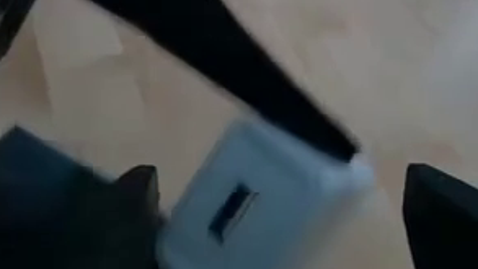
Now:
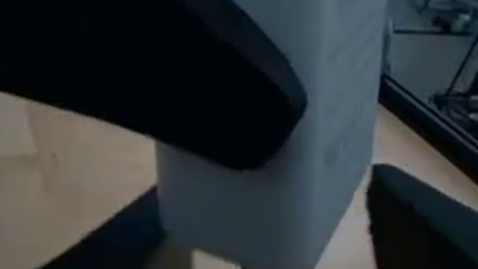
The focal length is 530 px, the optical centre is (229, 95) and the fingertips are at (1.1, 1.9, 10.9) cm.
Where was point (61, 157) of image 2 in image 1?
[151, 52]
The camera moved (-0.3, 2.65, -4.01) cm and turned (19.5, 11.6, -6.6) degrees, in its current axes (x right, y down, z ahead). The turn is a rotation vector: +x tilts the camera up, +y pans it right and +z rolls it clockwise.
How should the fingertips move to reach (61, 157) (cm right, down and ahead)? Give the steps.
Same point in image 1: (151, 52)
Lens distortion: small
Corrected for the turn = (151, 52) rotated by (-19.5, -11.6, 6.6) degrees = (27, 222)
Disparity in y = 222 - 157 = 65 px
Pixels from centre = 222 - 95 = 127 px
Depth = (focal length · move down - pixels from centre · move ahead) / disparity = (530 · 2.65 - 127 · (-4.01)) / 65 = (1404.5 - (-509.27)) / 65 = 1913.77 / 65 = 29.4 cm
Right of the camera = (x - centre x) · depth / focal length = (61 - 229) · 29.4 / 530 = -9.3 cm
Down from the camera = (y - centre y) · depth / focal length = (157 - 95) · 29.4 / 530 = 3.4 cm
Offset = (right, down, depth) - fingertips = (-9.3, 3.4, 29.4) - (1.1, 1.9, 10.9) = (-10.4, 1.5, 18.5) cm
Between the fingers? no
